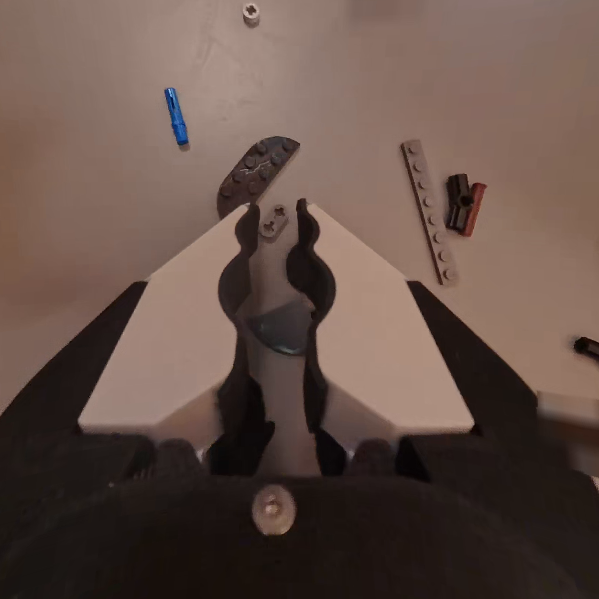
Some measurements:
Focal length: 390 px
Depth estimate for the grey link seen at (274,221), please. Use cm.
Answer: about 16.0 centimetres
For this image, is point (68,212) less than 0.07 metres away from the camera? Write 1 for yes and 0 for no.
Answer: 0
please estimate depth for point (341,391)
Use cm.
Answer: about 7.2 centimetres
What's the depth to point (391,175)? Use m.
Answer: about 0.166 metres
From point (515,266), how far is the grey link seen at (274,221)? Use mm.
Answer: about 108 millimetres
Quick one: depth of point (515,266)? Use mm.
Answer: about 175 millimetres
